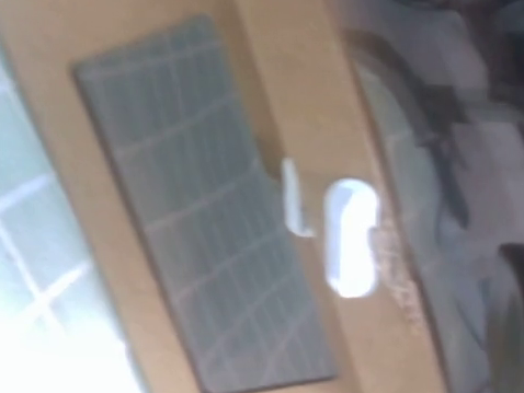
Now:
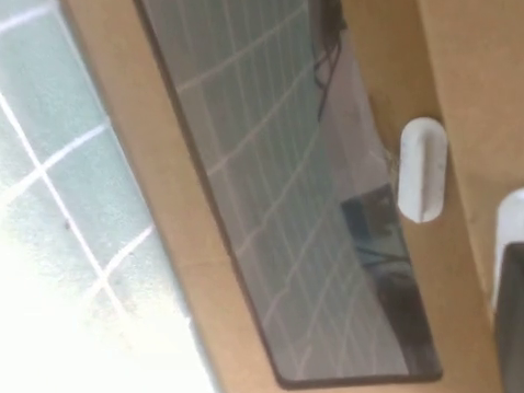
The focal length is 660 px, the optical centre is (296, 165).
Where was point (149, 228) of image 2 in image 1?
[89, 263]
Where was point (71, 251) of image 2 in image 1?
[14, 279]
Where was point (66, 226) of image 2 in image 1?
[10, 258]
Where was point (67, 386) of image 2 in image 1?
[5, 390]
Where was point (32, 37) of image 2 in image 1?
out of view
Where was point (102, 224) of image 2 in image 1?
[43, 259]
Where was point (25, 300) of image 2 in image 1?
out of view
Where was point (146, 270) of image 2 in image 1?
[82, 300]
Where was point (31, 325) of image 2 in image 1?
out of view
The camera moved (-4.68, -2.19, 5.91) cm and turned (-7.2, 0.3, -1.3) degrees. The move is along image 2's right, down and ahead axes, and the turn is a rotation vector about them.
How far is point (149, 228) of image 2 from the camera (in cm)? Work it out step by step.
Match in image 1: (89, 263)
Lens distortion: small
With the camera's turn undone = (89, 263) rotated by (7.2, -0.3, 1.3) degrees = (86, 175)
Shift in x = 86 - 149 = -63 px
Pixels from centre = 86 - 296 = -210 px
Depth = (focal length * move right - pixels from centre * move ahead) / shift = (660 * (-4.68) - (-210) * 5.91) / (-63) = (-3088.8 - (-1241.1)) / (-63) = -1847.7 / (-63) = 29.3 cm
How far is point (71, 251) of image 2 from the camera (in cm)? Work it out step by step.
Match in image 1: (14, 279)
Lens distortion: small
With the camera's turn undone = (14, 279) rotated by (7.2, -0.3, 1.3) degrees = (12, 189)
Shift in y = 189 - 251 = -62 px
Pixels from centre = 189 - 165 = 24 px
Depth = (focal length * move down - pixels from centre * move ahead) / shift = (660 * (-2.19) - 24 * 5.91) / (-62) = (-1445.4 - 141.84) / (-62) = -1587.24 / (-62) = 25.6 cm
